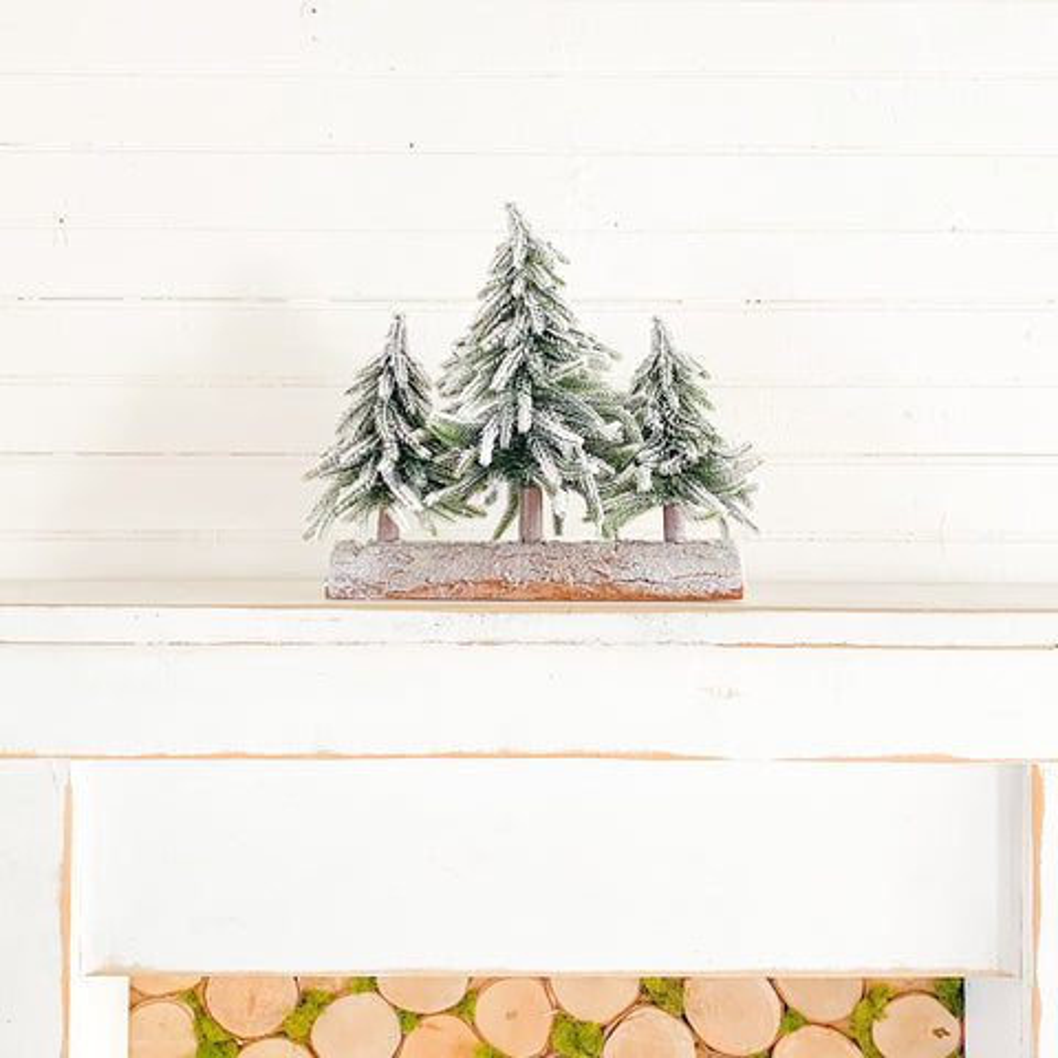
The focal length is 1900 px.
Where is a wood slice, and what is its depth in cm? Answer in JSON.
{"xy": [250, 1003], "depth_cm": 182.9}
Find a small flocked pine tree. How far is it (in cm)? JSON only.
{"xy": [530, 391], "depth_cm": 154.1}
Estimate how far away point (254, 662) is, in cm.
149.6
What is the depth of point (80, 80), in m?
1.845
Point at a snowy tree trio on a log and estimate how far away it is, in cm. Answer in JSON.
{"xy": [532, 422], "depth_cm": 154.1}
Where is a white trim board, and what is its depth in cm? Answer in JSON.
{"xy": [549, 867], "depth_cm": 154.8}
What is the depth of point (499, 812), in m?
1.548
